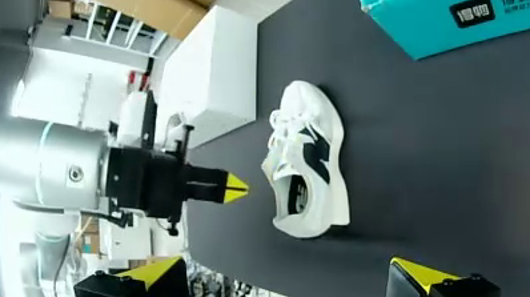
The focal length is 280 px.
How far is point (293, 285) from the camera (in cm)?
53.8
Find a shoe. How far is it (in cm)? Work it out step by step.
Pixel: (308, 161)
Edges: (262, 162), (338, 157)
Size in the image = sqrt((338 - 262)^2 + (162 - 157)^2) = 76 px
True size: about 12.9 cm
Distance = focal length * true size / size in the image = 280 * 12.9 / 76 = 47.5 cm
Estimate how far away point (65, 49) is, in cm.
356.3
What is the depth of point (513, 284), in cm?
25.6
